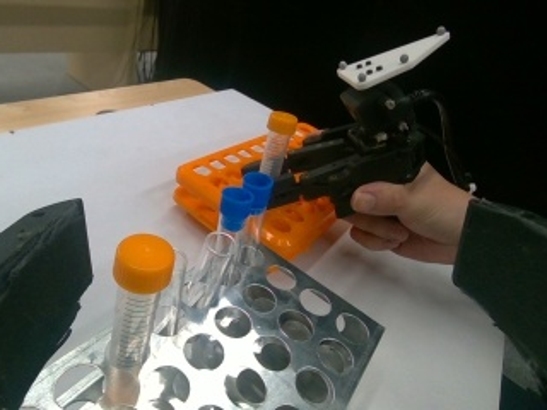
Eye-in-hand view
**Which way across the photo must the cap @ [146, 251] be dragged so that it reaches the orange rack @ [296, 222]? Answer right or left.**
Right.

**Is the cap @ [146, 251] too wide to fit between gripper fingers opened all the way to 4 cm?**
No.

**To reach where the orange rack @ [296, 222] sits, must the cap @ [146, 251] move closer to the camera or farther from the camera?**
Farther.

